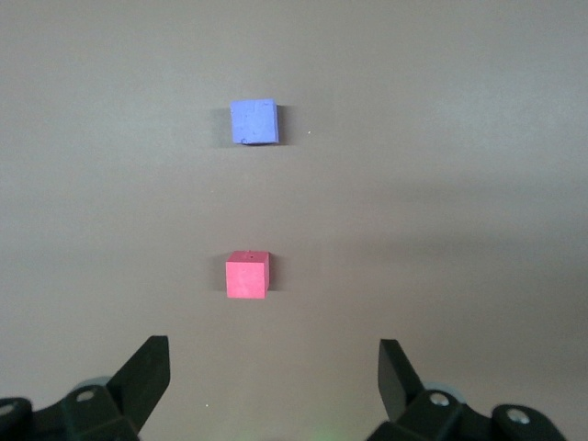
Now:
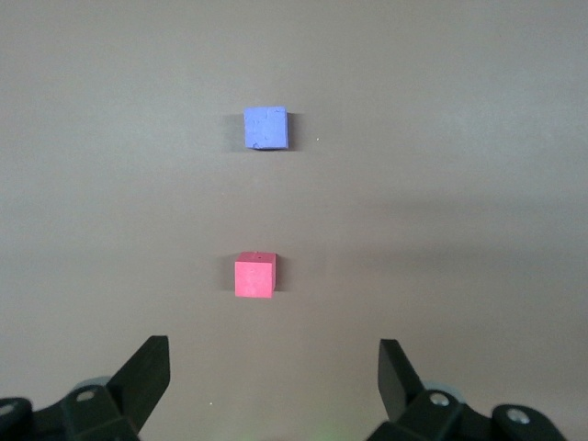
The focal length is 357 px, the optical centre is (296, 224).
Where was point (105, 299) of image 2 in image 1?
[95, 302]
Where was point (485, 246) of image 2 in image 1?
[486, 240]
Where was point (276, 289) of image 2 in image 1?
[269, 289]
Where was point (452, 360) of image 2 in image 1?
[453, 357]
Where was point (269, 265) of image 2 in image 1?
[261, 265]
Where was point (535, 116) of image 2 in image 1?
[537, 103]
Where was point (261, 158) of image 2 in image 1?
[251, 153]
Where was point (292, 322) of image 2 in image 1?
[287, 322]
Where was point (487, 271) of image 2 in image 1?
[488, 266]
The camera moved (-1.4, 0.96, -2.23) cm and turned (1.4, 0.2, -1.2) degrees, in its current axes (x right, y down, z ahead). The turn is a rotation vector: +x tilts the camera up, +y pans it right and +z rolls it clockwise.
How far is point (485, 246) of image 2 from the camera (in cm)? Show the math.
In image 1: (486, 240)
Lens distortion: small
Without the rotation = (486, 240) rotated by (-1.4, -0.2, 1.2) degrees = (484, 253)
Shift in y = 253 − 246 = 7 px, too small to triangulate
Depth by eye ≈ 60.5 cm
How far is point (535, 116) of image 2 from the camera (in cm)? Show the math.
In image 1: (537, 103)
Lens distortion: small
Without the rotation = (537, 103) rotated by (-1.4, -0.2, 1.2) degrees = (536, 118)
Shift in y = 118 − 116 = 2 px, too small to triangulate
Depth by eye ≈ 56.6 cm
